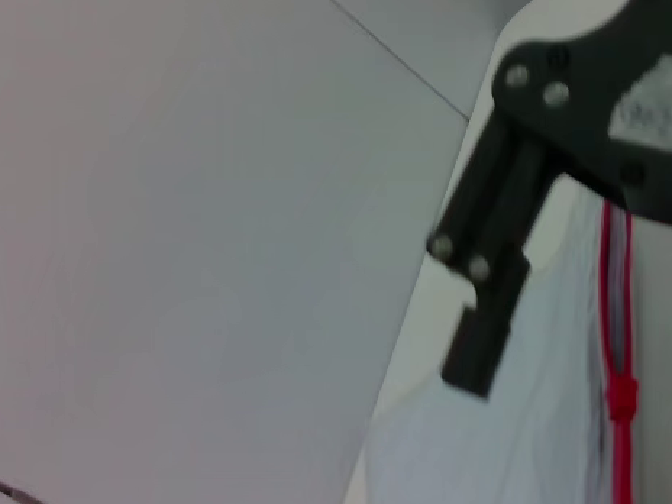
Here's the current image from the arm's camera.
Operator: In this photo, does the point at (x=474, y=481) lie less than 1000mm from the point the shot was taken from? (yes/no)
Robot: yes
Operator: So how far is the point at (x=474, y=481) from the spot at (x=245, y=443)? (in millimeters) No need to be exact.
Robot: 154
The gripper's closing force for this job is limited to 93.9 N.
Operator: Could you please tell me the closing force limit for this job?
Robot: The closing force limit is 93.9 N.
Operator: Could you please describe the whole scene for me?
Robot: A dark, jointed gripper finger with metal fasteners reaches in from the upper right. Behind it are a large plain pale grey surface, an off-white area and some whitish material. A red cord-like strip runs down the right side.
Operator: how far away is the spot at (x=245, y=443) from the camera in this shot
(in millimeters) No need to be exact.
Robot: 555
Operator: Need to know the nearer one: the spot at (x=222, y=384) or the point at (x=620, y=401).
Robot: point at (x=620, y=401)
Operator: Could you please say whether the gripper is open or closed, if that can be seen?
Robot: Unclear; only one finger is plainly visible.
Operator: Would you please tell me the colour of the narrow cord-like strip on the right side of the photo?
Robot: The strip is red.
